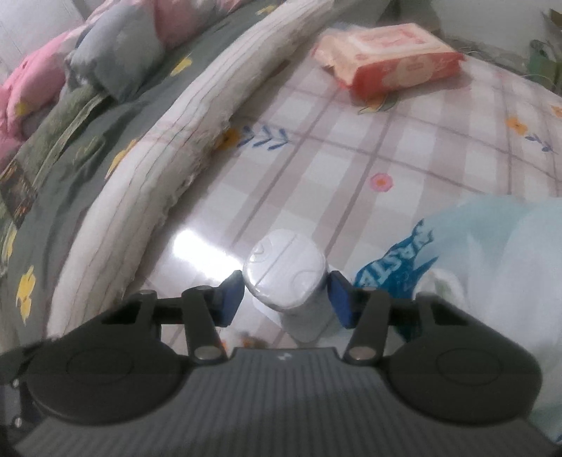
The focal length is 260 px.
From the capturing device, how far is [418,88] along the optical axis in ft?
0.929

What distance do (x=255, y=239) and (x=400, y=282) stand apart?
13.0cm

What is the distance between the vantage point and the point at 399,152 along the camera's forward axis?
24.4cm

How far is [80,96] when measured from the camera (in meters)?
0.401

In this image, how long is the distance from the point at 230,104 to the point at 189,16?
0.445 m

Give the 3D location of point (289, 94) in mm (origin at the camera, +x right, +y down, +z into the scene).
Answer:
(3, -162, 319)

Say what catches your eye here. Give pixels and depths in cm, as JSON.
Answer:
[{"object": "checked mat", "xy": [351, 169], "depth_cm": 24.7}, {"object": "red wipes pack", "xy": [390, 63], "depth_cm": 25.0}, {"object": "white tissue roll", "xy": [286, 278], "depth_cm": 12.4}, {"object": "pale plastic bag", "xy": [492, 267], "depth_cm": 9.8}]

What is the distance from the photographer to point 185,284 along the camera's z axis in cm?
22.4

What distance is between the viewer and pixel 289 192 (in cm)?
25.0

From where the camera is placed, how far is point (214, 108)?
10.40 inches

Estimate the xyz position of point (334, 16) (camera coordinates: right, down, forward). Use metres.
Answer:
(0.098, -0.417, 0.421)

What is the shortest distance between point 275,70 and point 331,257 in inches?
11.59

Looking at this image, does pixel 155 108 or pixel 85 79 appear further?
pixel 85 79

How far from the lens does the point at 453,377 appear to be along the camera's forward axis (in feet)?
0.141

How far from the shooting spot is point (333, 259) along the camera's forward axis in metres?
0.210

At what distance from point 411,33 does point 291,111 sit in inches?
8.37

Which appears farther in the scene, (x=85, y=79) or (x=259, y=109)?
(x=85, y=79)

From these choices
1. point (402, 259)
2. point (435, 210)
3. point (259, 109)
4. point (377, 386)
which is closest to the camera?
point (377, 386)
